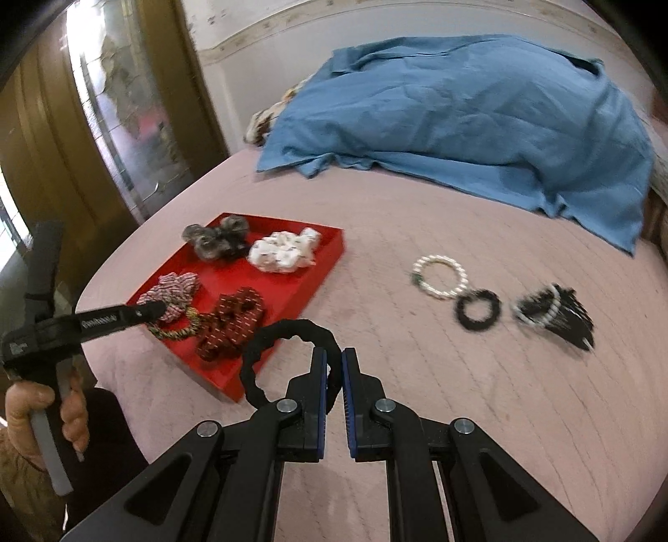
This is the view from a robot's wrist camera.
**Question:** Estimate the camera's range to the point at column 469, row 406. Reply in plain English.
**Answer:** From the viewpoint of this photo, the point at column 469, row 406 is 0.178 m away.

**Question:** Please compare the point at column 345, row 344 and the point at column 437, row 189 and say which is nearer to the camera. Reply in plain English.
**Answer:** Looking at the point at column 345, row 344 and the point at column 437, row 189, the camera sits closer to the point at column 345, row 344.

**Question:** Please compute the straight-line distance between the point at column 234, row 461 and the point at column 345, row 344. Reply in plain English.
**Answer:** distance from the point at column 234, row 461 to the point at column 345, row 344 is roughly 0.191 m

